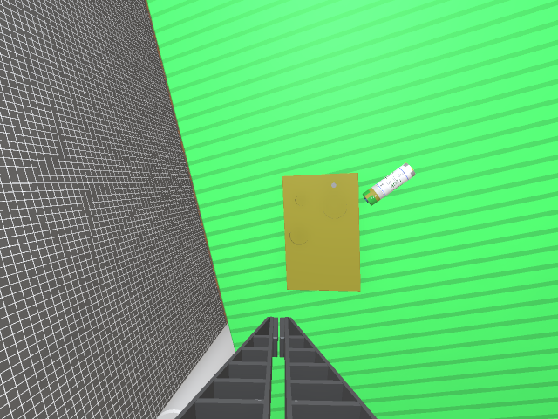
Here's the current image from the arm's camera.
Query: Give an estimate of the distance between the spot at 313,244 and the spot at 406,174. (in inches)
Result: 6.2
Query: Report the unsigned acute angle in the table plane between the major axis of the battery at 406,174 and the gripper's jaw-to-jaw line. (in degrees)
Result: 38
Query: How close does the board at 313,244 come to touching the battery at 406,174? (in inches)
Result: 0.2
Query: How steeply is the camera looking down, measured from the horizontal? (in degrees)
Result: 78
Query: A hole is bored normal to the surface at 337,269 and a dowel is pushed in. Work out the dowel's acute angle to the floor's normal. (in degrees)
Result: 0
